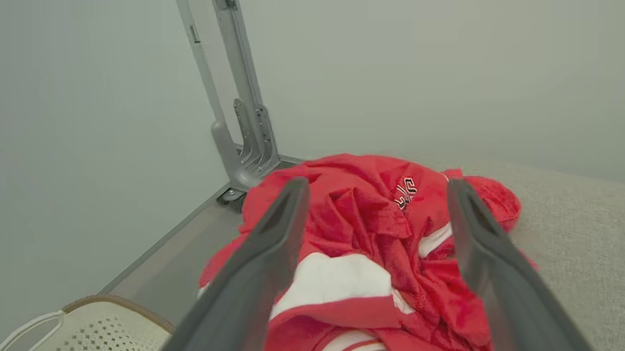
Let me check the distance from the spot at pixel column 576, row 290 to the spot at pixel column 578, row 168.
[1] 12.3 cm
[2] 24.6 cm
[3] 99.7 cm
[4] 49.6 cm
[4] 49.6 cm
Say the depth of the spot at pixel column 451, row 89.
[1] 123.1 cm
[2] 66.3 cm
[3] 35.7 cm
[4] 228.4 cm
[2] 66.3 cm
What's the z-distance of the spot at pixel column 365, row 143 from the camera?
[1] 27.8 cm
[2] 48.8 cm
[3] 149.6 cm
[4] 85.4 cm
[4] 85.4 cm
